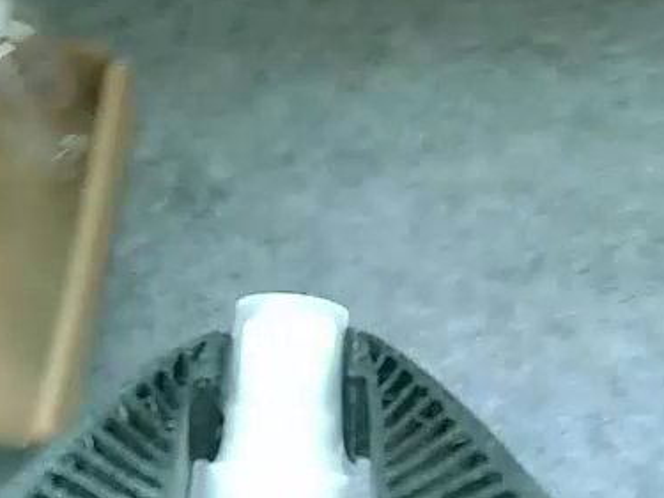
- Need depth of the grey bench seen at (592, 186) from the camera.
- 36.0cm
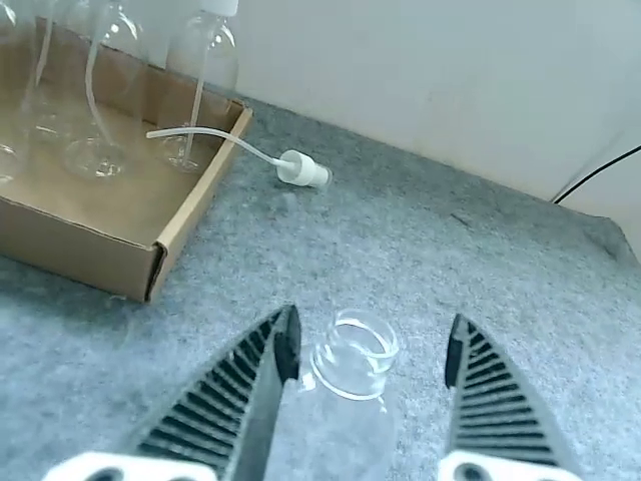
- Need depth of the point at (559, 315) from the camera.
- 44.8cm
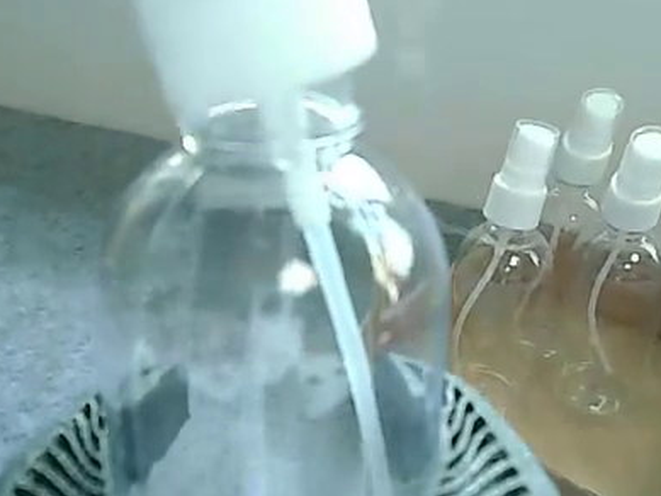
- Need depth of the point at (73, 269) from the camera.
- 48.2cm
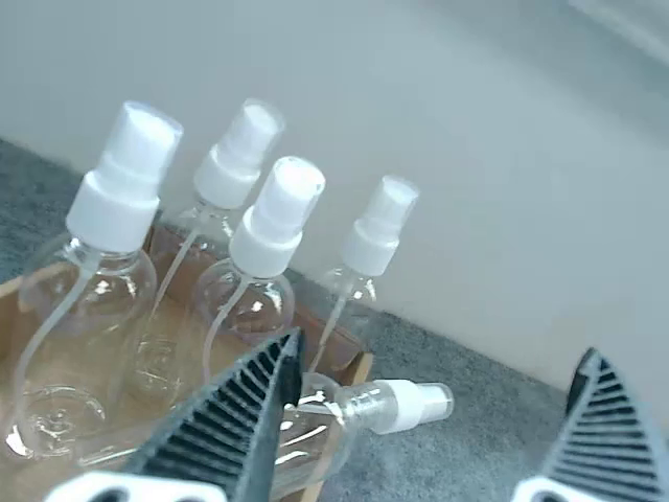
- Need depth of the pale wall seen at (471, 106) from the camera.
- 30.4cm
